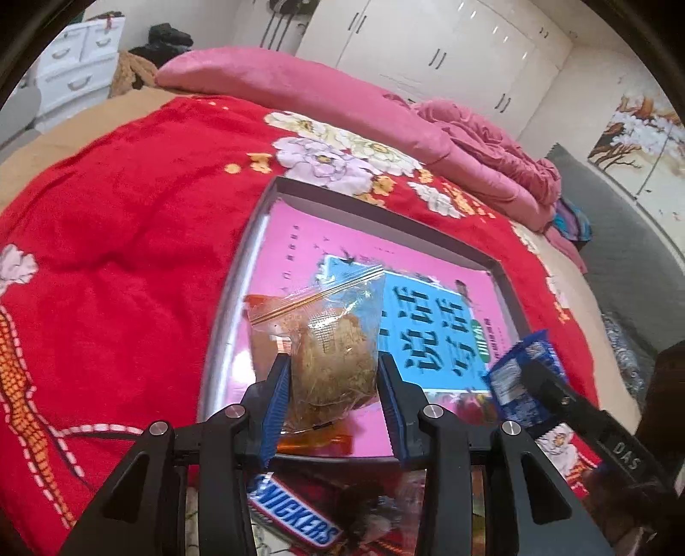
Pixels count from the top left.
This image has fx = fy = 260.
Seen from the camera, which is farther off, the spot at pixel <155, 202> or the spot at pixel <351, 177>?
the spot at pixel <351, 177>

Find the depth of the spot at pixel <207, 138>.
10.8 in

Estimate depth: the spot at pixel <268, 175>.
10.8 in

